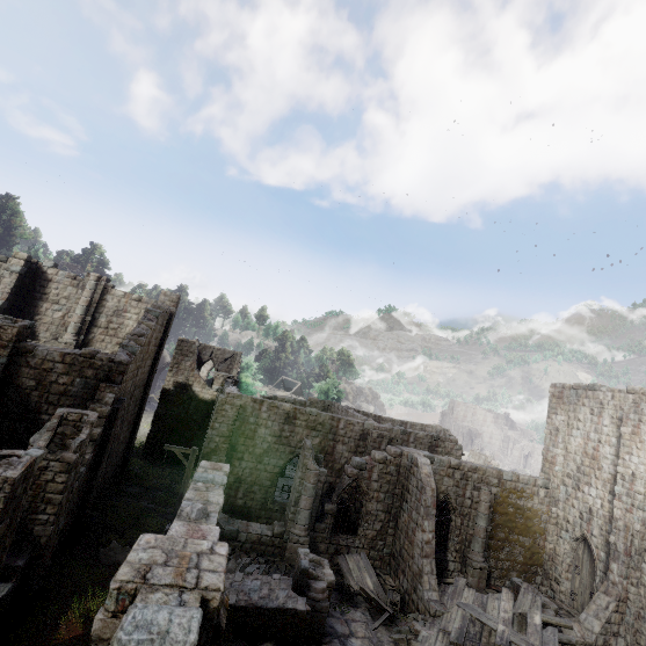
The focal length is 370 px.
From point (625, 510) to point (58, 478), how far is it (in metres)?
24.2

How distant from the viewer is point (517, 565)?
21.1 metres

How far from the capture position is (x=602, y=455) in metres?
19.7

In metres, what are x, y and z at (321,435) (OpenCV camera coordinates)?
(-0.02, 7.08, 23.49)

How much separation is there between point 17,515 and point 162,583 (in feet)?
24.5

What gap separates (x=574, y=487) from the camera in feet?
68.6

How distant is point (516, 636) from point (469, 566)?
22.0 feet

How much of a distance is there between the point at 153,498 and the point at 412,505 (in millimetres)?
15851

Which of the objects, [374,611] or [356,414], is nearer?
[374,611]

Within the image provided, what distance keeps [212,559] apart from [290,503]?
1504 cm

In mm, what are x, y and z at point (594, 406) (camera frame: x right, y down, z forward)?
(15618, 4824, 20819)

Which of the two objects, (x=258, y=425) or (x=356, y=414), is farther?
(x=356, y=414)

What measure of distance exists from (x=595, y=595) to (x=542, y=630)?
5830 millimetres

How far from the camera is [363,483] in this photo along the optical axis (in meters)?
19.8

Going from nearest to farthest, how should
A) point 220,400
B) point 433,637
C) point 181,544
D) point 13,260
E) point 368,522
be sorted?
point 181,544 → point 433,637 → point 368,522 → point 220,400 → point 13,260

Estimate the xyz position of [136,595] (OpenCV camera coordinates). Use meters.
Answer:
(-2.21, 3.24, 4.59)

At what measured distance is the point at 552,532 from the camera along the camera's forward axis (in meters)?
21.5

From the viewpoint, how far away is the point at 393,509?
64.9 ft

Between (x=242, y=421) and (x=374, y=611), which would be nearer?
(x=374, y=611)

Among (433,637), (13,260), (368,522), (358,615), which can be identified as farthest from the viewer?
(13,260)

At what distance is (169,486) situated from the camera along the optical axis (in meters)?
26.6

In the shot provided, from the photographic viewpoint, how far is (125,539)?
698 inches

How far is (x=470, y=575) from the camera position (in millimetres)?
19731
